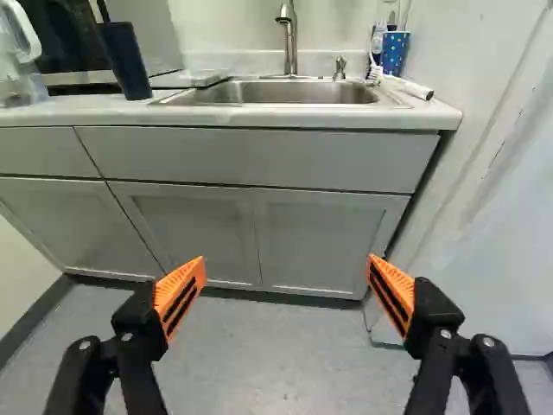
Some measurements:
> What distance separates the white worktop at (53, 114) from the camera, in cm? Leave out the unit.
51.1
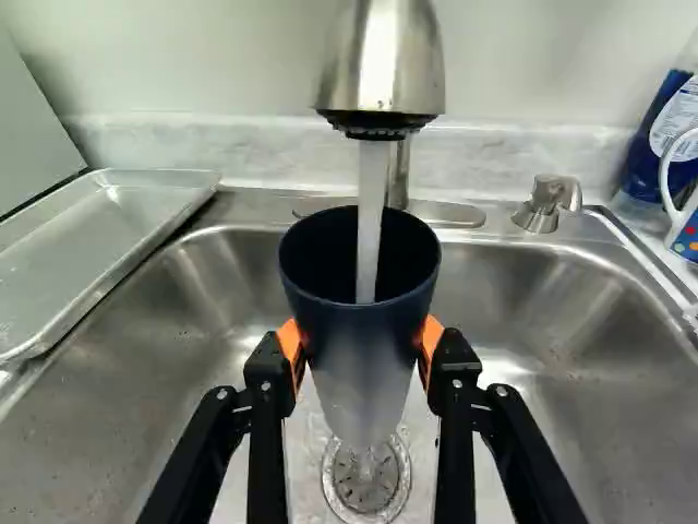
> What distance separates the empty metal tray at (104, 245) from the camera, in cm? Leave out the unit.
31.7
